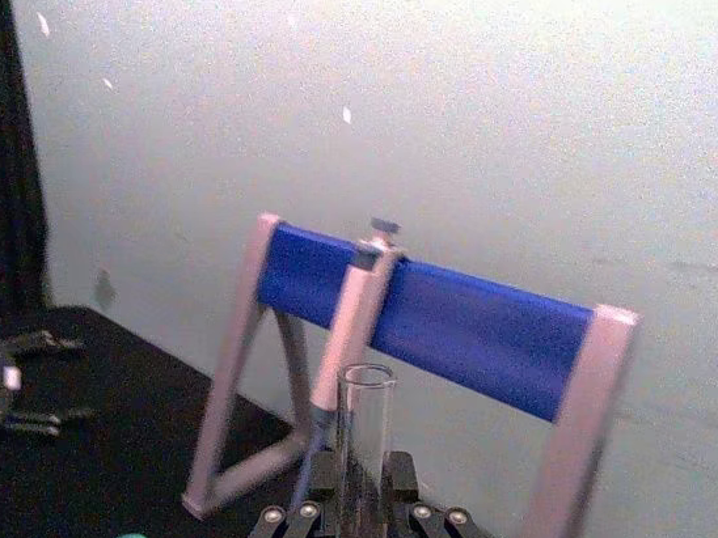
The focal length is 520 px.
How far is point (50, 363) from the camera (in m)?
0.71
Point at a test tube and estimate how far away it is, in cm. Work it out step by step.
Pixel: (364, 392)
Edge pixels: (338, 467), (385, 468)
Span in the image = sqrt((385 - 338)^2 + (468 - 467)^2) = 47 px
Real span: about 1.3 cm
Depth = focal length * real span / span in the image = 520 * 1.3 / 47 = 14.4 cm
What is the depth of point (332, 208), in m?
0.53
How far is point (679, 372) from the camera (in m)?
0.36
